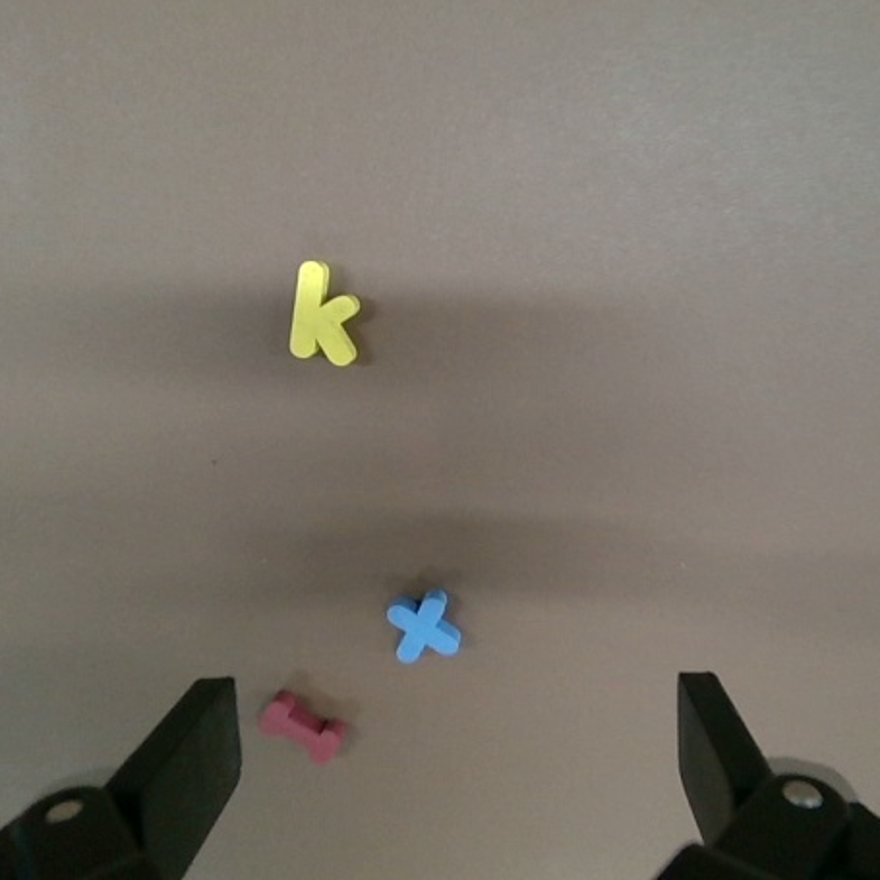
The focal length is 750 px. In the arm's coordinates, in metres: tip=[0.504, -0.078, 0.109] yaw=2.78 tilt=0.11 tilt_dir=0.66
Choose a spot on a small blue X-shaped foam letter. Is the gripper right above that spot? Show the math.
Small blue X-shaped foam letter: at (422, 627)
Spot straight below the gripper: (493, 514)
Offset right in the picture ≈ -0.027 m
Offset up in the picture ≈ -0.042 m
Picture right, in the arm's axes = (cos(yaw), sin(yaw)) = (cos(2.78), sin(2.78)) = (-0.935, 0.354)
Picture up, in the arm's axes = (-sin(yaw), cos(yaw)) = (-0.354, -0.935)
Move = offset right × picture right + offset up × picture up = -0.027 × (-0.935, 0.354) + (-0.042) × (-0.354, -0.935) = (0.040, 0.030) m
Goal = tip + move = (0.504, -0.078) + (0.040, 0.030) = (0.544, -0.048) m
Distance to move = √(0.040² + 0.030²) = 0.050 m
Lined up (within 0.02 m)? 0.050 ≥ 0.02, so no
